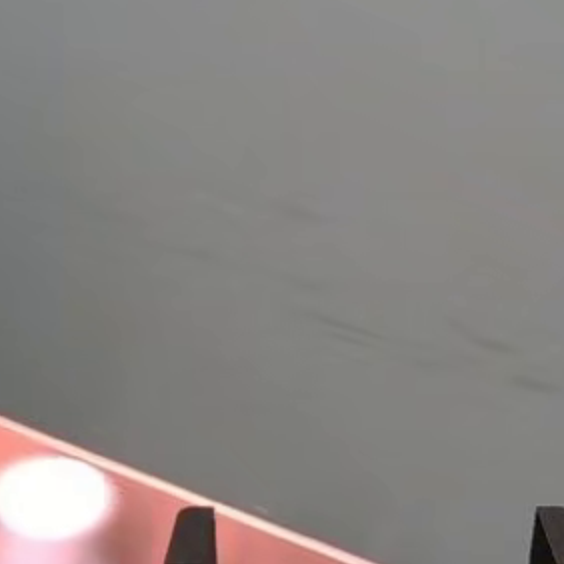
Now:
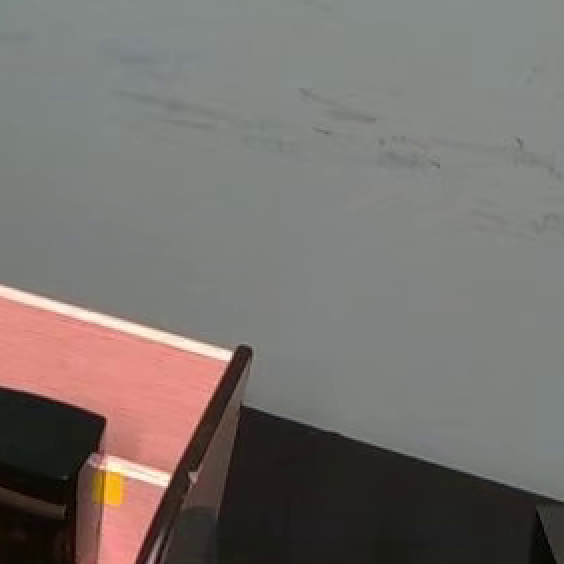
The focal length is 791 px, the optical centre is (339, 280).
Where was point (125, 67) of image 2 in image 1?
[307, 293]
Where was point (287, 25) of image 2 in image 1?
[450, 271]
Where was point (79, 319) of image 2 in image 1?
[290, 541]
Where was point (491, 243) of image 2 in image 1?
out of view
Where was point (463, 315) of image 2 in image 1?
out of view
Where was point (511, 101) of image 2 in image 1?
out of view
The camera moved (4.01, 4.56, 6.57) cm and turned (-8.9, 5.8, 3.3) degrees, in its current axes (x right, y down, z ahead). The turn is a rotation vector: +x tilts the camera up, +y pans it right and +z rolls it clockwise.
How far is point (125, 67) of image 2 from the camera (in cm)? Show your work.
Same point in image 1: (307, 293)
Lens distortion: small
With the camera's turn undone = (307, 293) rotated by (8.9, -5.8, -3.3) degrees = (223, 173)
Disparity in y = 173 - 67 = 106 px
Pixels from centre = 173 - 280 = -107 px
Depth = (focal length * move down - pixels from centre * move ahead) / disparity = (791 * 4.56 - (-107) * 6.57) / 106 = (3606.96 - (-702.99)) / 106 = 4309.95 / 106 = 40.7 cm
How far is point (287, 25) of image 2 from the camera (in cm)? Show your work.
Same point in image 1: (450, 271)
Lens distortion: small
With the camera's turn undone = (450, 271) rotated by (8.9, -5.8, -3.3) degrees = (366, 143)
Disparity in y = 143 - 25 = 118 px
Pixels from centre = 143 - 280 = -137 px
Depth = (focal length * move down - pixels from centre * move ahead) / disparity = (791 * 4.56 - (-137) * 6.57) / 118 = (3606.96 - (-900.09)) / 118 = 4507.05 / 118 = 38.2 cm
